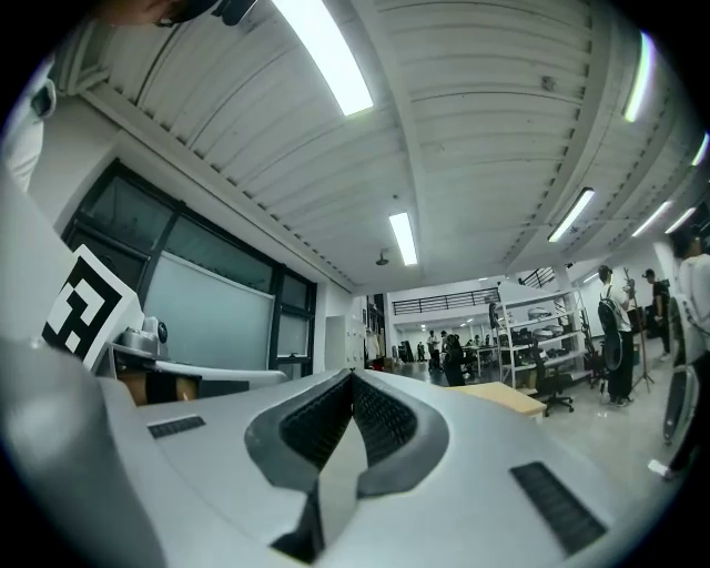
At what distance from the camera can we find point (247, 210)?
5.439 ft

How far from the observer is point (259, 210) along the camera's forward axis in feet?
5.893

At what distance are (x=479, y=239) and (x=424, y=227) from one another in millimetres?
1276

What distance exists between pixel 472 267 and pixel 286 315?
12.707ft

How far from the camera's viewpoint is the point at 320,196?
69.28 inches

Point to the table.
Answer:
(509, 398)

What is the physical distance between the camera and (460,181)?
1.459 m

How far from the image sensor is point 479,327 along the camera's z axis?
5.351m

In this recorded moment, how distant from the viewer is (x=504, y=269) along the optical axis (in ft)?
9.744

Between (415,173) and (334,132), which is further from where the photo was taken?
(415,173)

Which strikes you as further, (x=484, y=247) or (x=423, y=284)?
(x=423, y=284)

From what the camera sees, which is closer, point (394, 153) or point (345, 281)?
point (394, 153)

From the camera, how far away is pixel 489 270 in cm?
310.6

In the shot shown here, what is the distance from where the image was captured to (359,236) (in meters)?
2.479

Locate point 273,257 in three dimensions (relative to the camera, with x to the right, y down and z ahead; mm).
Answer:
(-1251, -462, 2462)

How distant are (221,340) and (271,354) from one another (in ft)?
2.312

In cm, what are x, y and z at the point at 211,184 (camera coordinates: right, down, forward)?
(-141.9, -102.8, 122.1)

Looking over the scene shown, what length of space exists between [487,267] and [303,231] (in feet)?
12.450
